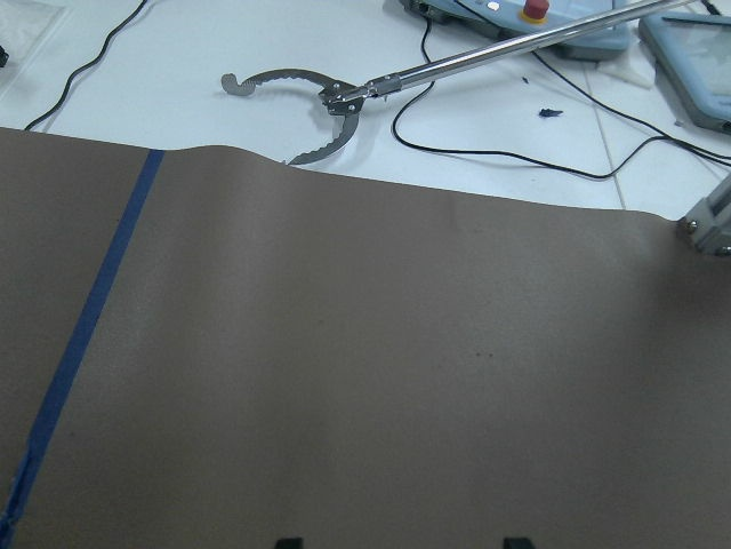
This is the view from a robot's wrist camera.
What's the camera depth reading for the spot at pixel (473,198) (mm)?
365 mm.
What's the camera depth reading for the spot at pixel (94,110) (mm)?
515 mm.
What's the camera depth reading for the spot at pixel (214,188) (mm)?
339 mm.
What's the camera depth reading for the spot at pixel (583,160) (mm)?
569 mm.
